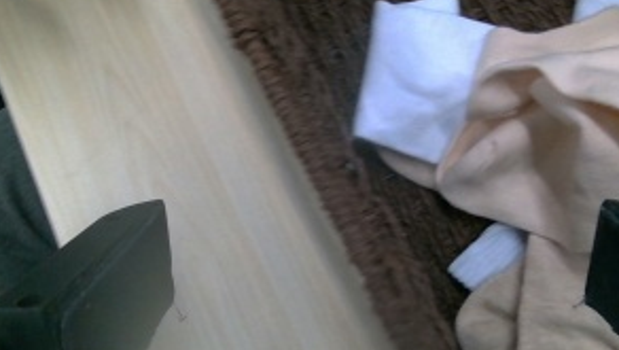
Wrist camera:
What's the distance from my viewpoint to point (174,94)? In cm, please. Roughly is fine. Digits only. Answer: 29
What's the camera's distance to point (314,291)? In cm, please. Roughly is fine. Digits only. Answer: 25
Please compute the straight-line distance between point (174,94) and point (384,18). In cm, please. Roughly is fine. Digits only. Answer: 13
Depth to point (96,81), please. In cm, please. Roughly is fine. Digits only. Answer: 30
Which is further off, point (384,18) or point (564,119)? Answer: point (384,18)
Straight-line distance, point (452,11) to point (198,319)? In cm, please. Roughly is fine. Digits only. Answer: 22
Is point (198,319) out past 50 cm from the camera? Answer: no
